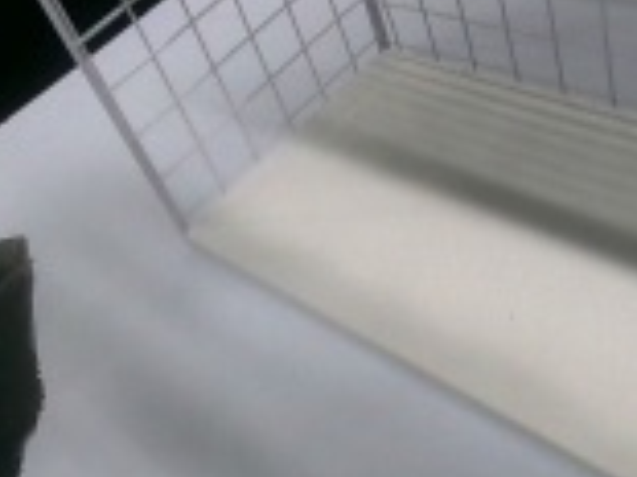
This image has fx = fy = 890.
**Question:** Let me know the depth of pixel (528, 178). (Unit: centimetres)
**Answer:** Approximately 38.3 centimetres

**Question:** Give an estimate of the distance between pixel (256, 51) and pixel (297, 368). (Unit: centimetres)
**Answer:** Approximately 25.5 centimetres

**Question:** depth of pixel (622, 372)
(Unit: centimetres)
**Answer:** Approximately 30.5 centimetres

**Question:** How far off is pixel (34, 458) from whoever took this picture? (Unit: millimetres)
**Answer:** Approximately 376 millimetres

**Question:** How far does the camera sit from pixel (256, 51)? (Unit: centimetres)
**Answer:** Approximately 55.6 centimetres

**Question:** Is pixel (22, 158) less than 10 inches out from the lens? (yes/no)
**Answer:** No

